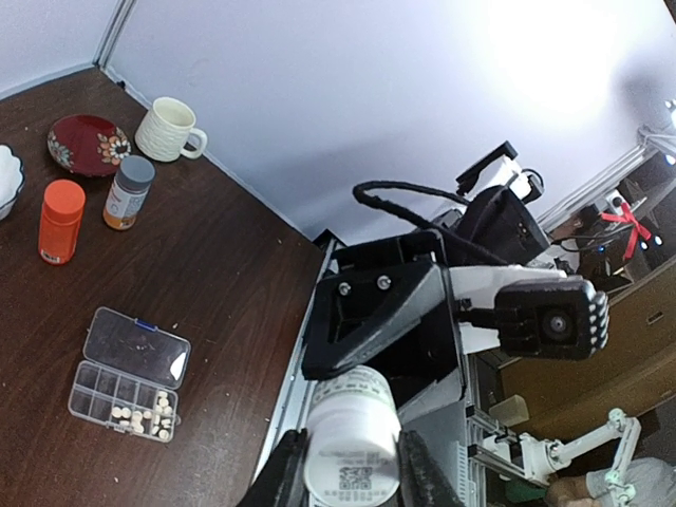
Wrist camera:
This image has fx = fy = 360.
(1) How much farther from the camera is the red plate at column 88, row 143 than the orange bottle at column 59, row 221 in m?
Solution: ~0.17 m
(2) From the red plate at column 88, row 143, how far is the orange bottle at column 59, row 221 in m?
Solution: ~0.26 m
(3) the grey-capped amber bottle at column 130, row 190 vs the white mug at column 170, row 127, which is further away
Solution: The white mug
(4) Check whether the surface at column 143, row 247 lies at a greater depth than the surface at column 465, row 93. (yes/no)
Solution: No
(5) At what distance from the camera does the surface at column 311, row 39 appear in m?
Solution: ~0.58 m
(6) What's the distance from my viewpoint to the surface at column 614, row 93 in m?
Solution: ~0.53 m
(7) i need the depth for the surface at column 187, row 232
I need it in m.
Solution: ~0.55 m
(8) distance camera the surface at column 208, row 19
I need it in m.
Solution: ~0.57 m
